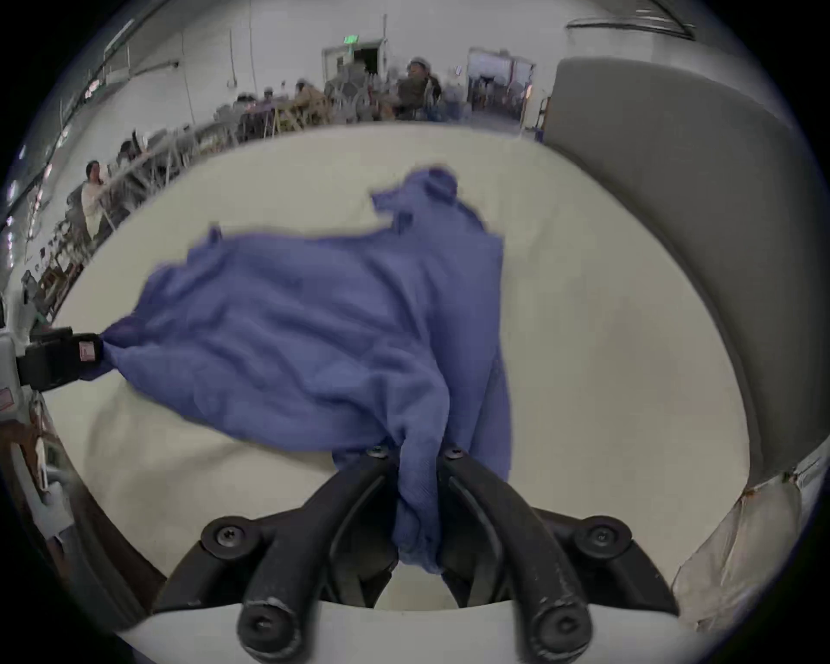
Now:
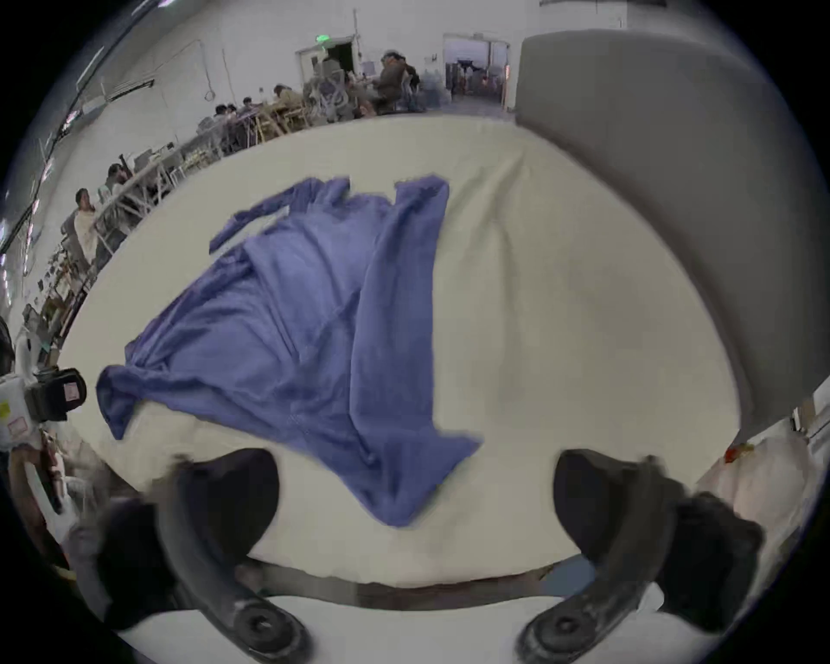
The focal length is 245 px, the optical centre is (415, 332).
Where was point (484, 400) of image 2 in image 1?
[546, 478]
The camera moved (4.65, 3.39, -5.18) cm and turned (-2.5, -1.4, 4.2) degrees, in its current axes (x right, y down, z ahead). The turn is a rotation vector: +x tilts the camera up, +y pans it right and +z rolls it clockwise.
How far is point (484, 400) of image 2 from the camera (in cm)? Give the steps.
Same point in image 1: (546, 478)
Lens distortion: too large to triangulate
Estimated depth ~ 19.2 cm
